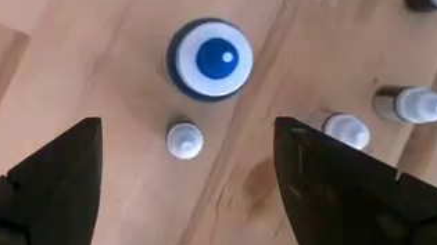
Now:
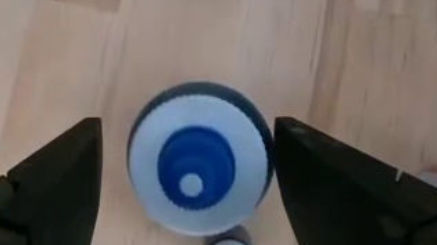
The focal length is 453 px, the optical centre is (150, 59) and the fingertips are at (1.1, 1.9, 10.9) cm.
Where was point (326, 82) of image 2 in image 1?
[274, 40]
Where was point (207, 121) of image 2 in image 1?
[225, 36]
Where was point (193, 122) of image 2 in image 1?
[219, 36]
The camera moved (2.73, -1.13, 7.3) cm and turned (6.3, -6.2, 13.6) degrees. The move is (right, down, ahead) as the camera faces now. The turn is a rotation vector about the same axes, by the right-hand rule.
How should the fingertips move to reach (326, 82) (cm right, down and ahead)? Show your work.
Match in image 1: (274, 40)
Lens distortion: small
Corrected for the turn = (274, 40) rotated by (-6.3, 6.2, -13.6) degrees = (325, 54)
Parallax in y = 54 - 82 = -28 px
Pixels from centre = 54 - 59 = -5 px
Depth = (focal length * move down - pixels from centre * move ahead) / parallax = (453 * (-1.13) - (-5) * 7.3) / (-28) = (-511.89 - (-36.5)) / (-28) = -475.39 / (-28) = 17.0 cm
Right of the camera = (x - centre x) * depth / focal length = (326 - 150) * 17.0 / 453 = 6.6 cm
Down from the camera = (y - centre y) * depth / focal length = (82 - 59) * 17.0 / 453 = 0.9 cm
From the fingertips = (right, down, depth) - fingertips = (6.6, 0.9, 17.0) - (1.1, 1.9, 10.9) = (5.5, -1.0, 6.1) cm
Is that point where the fingertips would close? no
